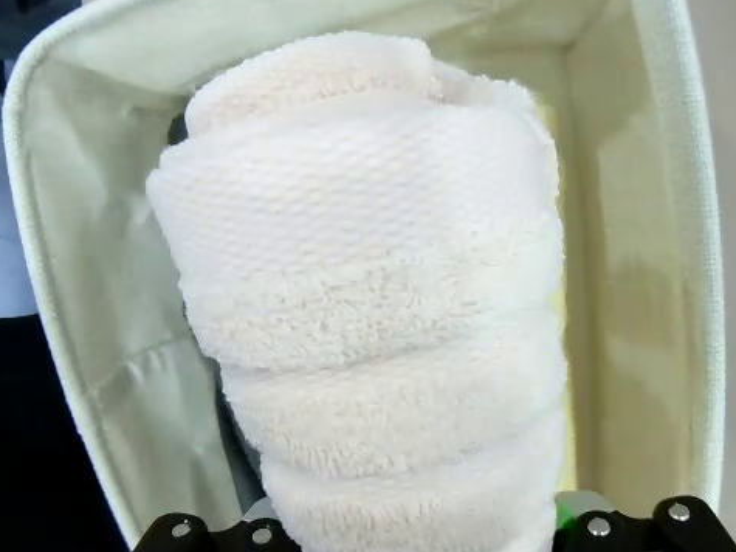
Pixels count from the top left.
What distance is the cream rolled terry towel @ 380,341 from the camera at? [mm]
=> Roughly 79 mm.
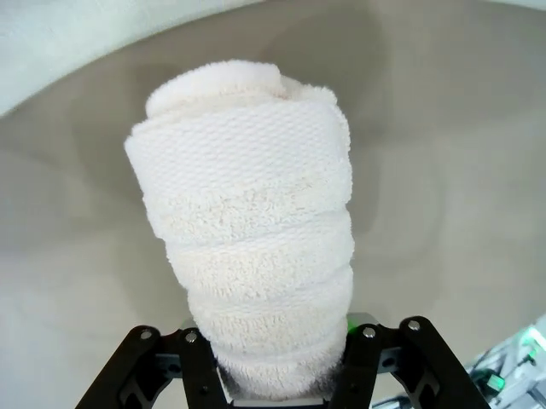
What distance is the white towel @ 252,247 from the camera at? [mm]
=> Roughly 80 mm.
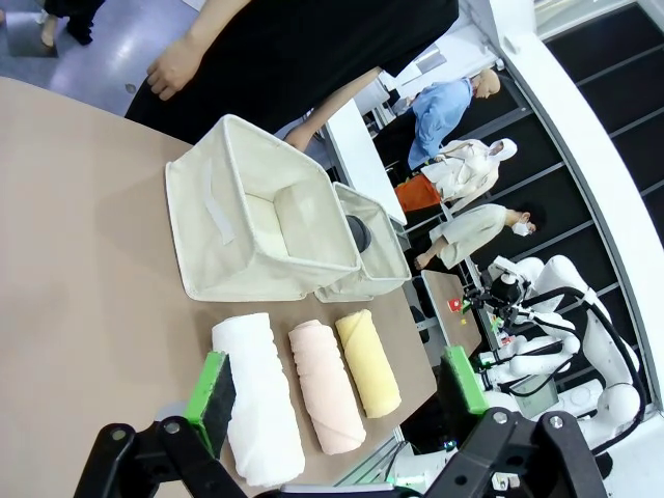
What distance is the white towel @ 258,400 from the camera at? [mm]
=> Roughly 405 mm.
